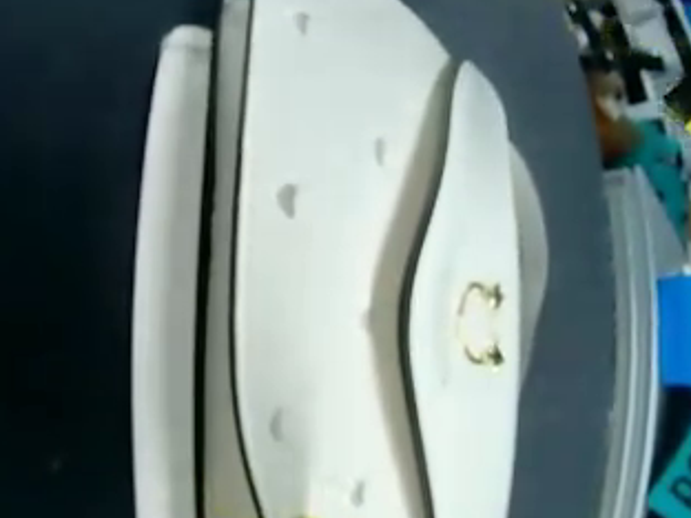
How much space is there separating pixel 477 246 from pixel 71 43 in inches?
5.74

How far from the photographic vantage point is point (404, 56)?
0.141 metres

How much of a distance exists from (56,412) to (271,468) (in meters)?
0.062

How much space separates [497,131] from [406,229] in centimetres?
7.7

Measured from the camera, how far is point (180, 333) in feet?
0.426

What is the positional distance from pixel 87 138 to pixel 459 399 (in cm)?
13.6

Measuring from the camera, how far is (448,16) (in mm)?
280

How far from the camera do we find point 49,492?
9.6cm

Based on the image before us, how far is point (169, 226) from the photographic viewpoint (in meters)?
0.133

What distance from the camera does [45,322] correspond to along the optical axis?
4.13 inches

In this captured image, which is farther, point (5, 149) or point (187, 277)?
point (187, 277)

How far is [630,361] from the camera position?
702 millimetres

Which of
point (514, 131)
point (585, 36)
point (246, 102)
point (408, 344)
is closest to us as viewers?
point (246, 102)

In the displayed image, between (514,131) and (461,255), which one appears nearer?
(461,255)

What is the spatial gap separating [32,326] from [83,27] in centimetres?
9.7

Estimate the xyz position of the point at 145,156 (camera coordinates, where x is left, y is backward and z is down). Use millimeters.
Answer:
(59, -131, -33)

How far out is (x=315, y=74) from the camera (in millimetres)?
112

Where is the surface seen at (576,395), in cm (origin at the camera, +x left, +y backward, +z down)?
(-19.1, -33.8, 10.1)

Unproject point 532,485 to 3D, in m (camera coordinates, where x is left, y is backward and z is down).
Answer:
(-0.132, -0.274, 0.145)

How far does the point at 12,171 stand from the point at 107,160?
1.13 inches

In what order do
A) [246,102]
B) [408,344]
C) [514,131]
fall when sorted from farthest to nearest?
[514,131]
[408,344]
[246,102]

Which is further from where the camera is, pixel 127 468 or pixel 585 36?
pixel 585 36

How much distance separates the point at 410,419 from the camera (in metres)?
0.124
